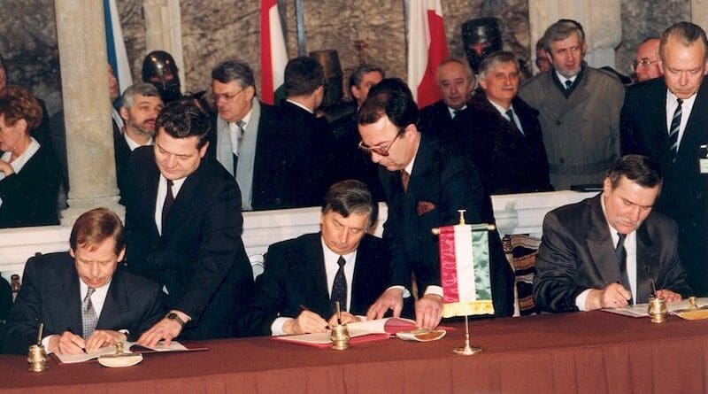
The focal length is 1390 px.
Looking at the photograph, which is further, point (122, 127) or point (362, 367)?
point (122, 127)

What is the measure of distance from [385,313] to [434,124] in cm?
216

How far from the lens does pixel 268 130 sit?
278 inches

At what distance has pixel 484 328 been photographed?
201 inches

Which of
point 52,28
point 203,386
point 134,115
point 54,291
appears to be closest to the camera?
point 203,386

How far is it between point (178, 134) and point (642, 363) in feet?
6.33

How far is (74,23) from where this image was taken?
7.22 m

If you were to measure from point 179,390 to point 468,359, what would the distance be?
949mm

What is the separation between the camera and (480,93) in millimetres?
7352

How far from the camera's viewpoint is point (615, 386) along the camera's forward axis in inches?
184

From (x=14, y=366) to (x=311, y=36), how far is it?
6.50 metres

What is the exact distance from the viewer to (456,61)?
25.8 ft

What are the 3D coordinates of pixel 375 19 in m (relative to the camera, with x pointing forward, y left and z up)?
(11.02, -0.17, 1.41)

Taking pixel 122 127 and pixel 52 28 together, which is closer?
pixel 122 127

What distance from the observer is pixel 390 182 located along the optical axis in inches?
216

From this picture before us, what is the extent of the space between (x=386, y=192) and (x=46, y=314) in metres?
1.40

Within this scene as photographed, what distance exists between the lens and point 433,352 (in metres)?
4.65

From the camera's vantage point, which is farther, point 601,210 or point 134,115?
point 134,115

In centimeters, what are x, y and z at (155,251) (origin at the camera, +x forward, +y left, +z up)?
(554, 79, -22)

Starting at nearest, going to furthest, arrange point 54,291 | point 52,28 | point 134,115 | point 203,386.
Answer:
point 203,386 < point 54,291 < point 134,115 < point 52,28

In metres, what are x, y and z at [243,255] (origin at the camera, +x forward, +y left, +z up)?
(5.71, 0.45, -0.24)

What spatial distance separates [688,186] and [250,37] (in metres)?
5.44

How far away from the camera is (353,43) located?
1095 cm
